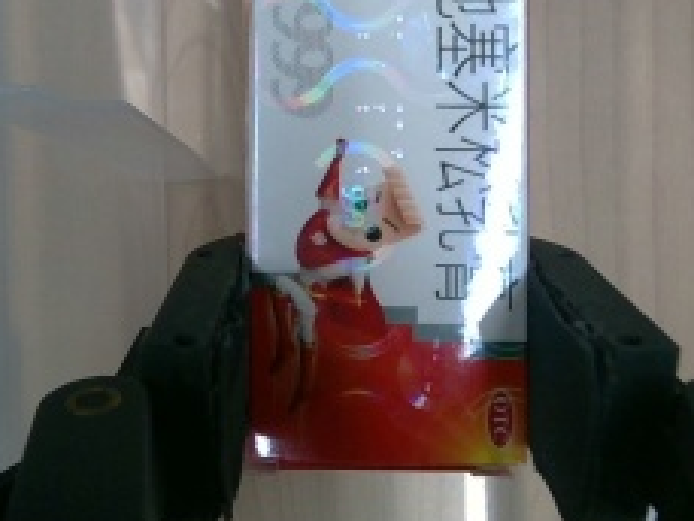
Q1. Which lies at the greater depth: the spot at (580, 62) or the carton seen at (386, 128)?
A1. spot at (580, 62)

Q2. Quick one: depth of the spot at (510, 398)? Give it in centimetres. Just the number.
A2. 9.1

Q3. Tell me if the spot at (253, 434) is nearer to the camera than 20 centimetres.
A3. Yes

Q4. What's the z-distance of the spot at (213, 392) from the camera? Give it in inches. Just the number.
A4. 2.9

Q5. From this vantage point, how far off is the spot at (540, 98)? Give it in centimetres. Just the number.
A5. 17.7

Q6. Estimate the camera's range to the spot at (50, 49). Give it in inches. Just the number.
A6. 6.7

